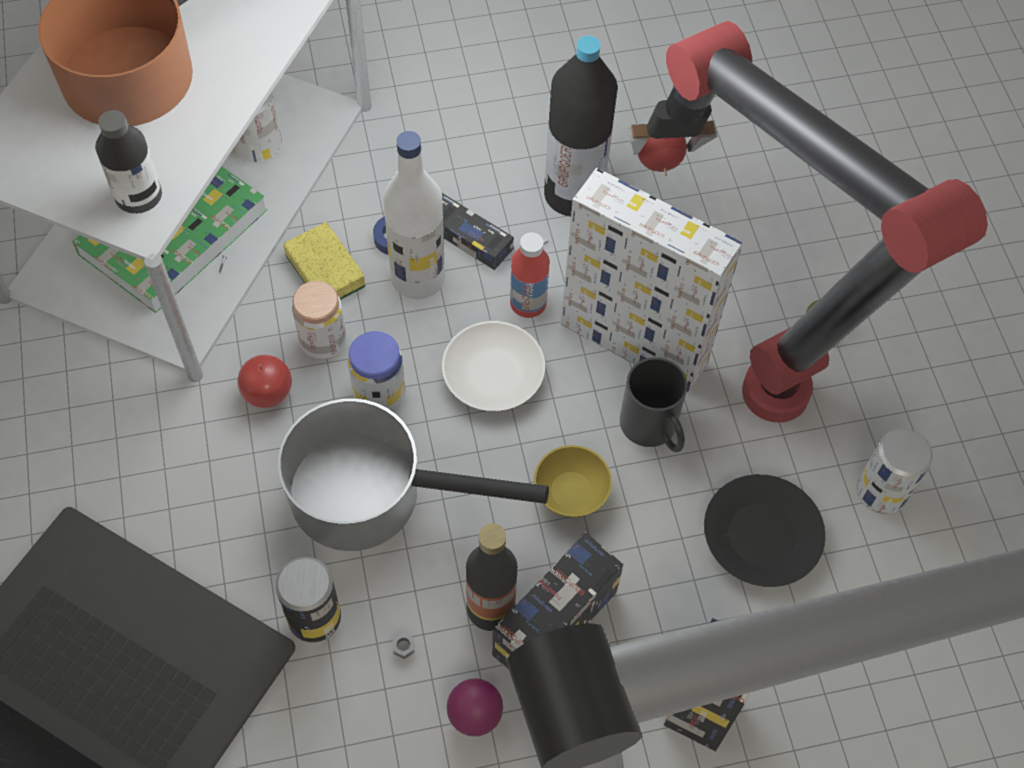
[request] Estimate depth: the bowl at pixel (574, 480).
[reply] 180 cm.
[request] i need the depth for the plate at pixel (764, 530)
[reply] 177 cm or so.
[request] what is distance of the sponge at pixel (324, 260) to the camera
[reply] Depth: 192 cm.
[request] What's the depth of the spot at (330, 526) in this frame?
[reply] That's 168 cm.
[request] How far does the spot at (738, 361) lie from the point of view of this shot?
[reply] About 189 cm.
